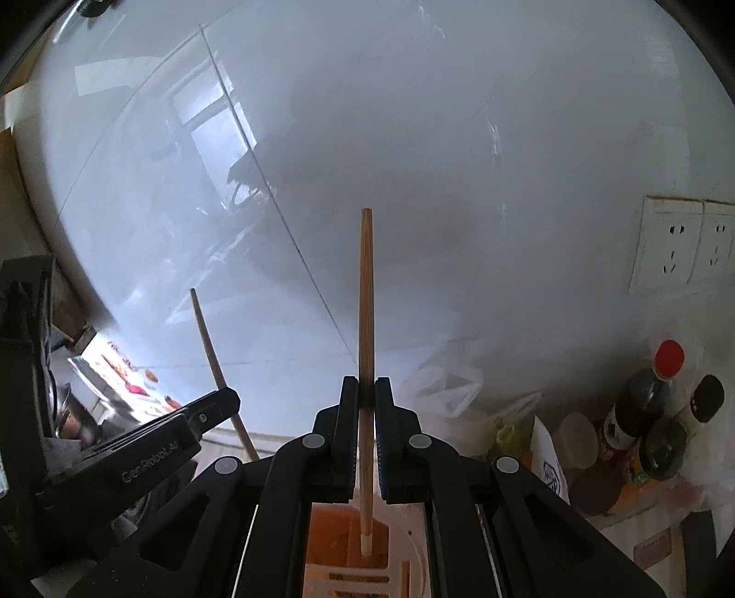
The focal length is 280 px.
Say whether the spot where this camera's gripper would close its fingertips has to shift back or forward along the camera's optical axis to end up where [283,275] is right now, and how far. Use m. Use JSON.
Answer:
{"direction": "forward", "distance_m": 0.050}

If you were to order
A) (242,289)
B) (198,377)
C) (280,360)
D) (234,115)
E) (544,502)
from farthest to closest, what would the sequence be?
(198,377) → (280,360) → (242,289) → (234,115) → (544,502)

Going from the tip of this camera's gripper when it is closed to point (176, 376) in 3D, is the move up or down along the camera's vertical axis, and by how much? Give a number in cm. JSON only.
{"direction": "down", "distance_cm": 5.6}

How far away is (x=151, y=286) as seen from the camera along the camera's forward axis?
0.212 metres

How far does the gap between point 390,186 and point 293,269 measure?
0.081 meters

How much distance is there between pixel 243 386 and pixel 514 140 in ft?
1.080

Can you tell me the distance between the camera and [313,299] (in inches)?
7.40

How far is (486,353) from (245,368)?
0.225 metres

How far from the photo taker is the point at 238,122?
115mm

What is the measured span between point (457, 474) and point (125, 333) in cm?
42.5

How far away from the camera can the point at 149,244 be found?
0.179m

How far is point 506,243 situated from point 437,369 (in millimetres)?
111

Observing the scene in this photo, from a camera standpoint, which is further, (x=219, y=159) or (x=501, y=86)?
(x=219, y=159)

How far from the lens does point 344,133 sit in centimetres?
11.6

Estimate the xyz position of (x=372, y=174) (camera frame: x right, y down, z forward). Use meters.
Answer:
(0.003, -0.067, 0.128)

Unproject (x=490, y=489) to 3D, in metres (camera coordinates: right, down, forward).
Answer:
(0.033, 0.048, 0.061)

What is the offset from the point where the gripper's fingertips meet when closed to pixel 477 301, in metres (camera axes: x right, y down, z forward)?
(0.067, -0.042, 0.038)

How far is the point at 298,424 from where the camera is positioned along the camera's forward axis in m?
0.331

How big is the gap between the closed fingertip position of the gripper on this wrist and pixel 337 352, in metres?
0.094

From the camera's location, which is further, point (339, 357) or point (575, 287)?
point (339, 357)

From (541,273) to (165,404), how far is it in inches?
24.03

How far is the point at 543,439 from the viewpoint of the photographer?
19.3 centimetres

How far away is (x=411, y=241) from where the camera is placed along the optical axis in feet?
0.490

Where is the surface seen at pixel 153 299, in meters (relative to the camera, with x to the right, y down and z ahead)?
(-0.212, -0.012, 0.224)

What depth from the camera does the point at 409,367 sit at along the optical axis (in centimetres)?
21.6

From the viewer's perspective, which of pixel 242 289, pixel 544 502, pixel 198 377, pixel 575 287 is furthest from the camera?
pixel 198 377
